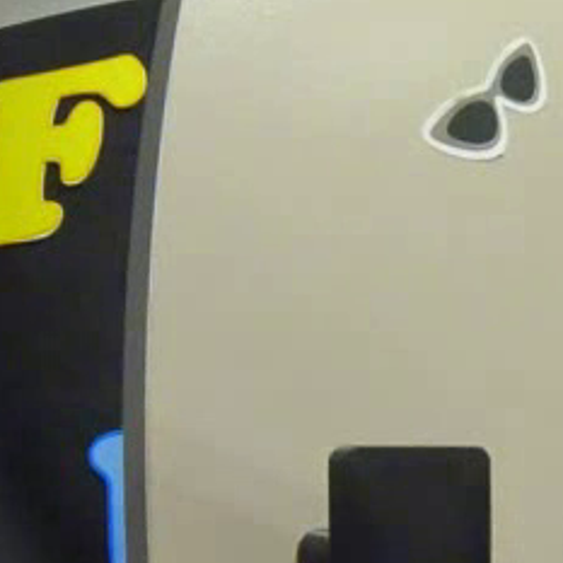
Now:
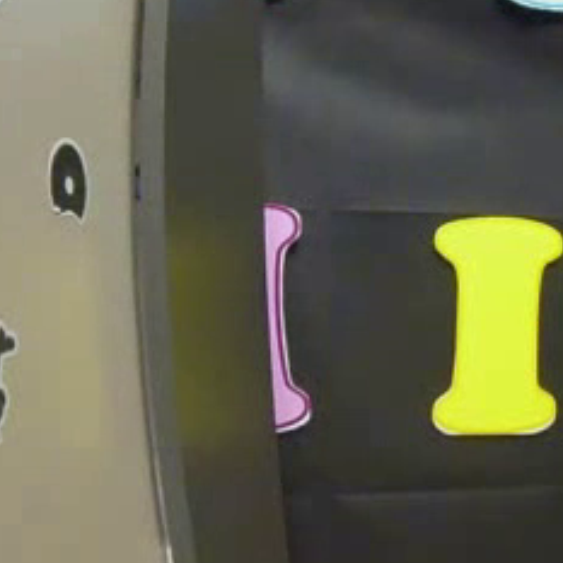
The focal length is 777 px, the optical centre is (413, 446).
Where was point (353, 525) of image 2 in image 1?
out of view
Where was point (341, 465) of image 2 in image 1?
out of view
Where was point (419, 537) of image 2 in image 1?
out of view
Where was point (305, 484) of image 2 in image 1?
out of view
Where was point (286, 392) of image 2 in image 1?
out of view
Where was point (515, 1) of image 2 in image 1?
out of view
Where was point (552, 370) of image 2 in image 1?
out of view
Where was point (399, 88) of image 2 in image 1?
out of view
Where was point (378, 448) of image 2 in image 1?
out of view
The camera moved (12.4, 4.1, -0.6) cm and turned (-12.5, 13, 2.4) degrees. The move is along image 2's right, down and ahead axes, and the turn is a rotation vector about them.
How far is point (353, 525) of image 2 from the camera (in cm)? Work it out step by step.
Same point in image 1: out of view, so can't triangulate
Estimated depth ≈ 39.4 cm
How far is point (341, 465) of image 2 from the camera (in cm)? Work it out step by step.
Same point in image 1: out of view, so can't triangulate
Estimated depth ≈ 38.5 cm
